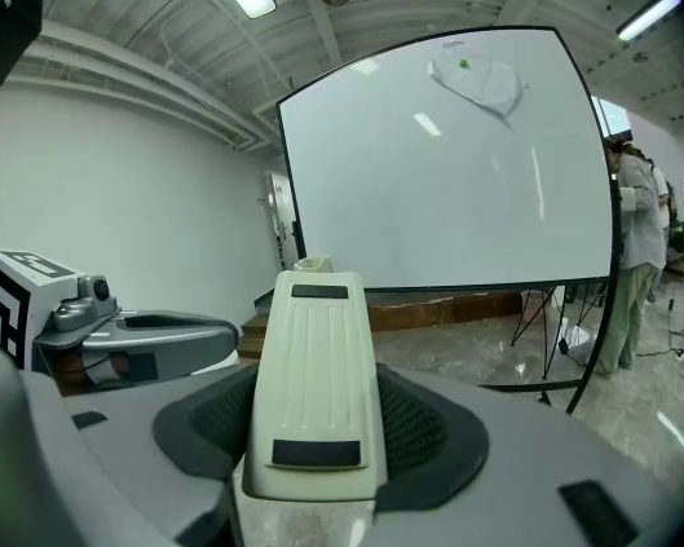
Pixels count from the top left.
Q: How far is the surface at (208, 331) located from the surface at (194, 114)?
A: 250.5 cm
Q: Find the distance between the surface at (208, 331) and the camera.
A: 11.9 cm
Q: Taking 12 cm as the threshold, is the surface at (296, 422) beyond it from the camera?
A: no
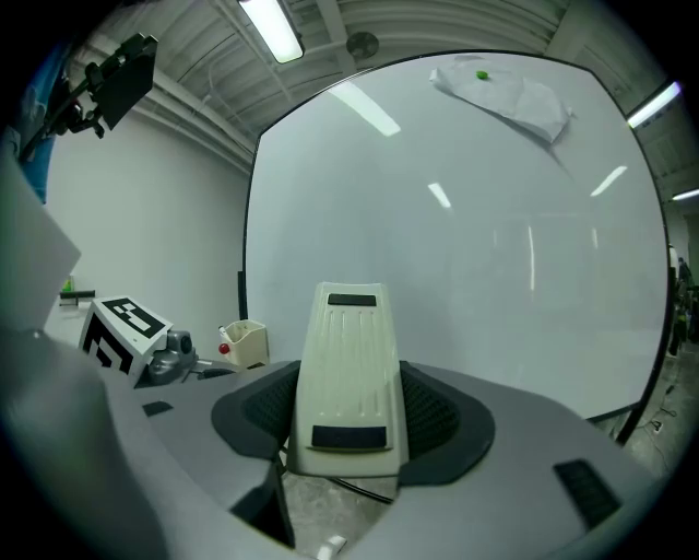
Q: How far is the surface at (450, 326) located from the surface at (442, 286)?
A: 6.7 cm
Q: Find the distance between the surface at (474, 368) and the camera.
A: 21.4 cm
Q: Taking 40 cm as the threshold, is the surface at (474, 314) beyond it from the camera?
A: no
